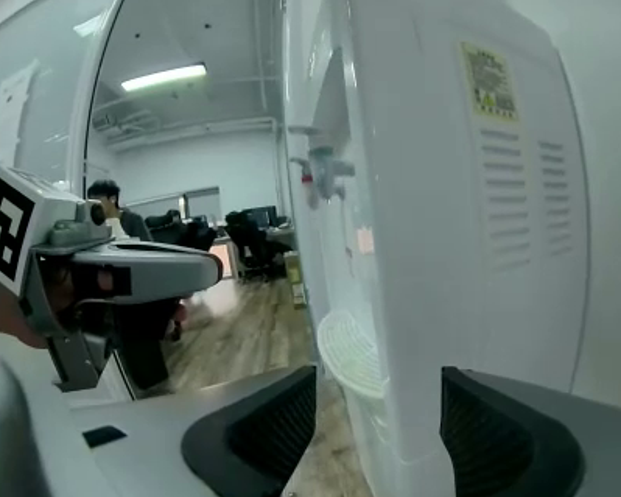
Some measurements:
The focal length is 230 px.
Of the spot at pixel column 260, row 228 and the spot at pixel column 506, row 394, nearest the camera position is the spot at pixel column 506, row 394.
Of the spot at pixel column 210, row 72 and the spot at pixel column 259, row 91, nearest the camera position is the spot at pixel column 210, row 72.
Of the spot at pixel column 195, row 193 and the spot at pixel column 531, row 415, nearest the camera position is the spot at pixel column 531, row 415.
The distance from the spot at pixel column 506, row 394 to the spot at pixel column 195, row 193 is 17.3 ft.
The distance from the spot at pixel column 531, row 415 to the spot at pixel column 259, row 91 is 15.7 ft.
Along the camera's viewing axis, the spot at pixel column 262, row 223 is 14.3 ft out.
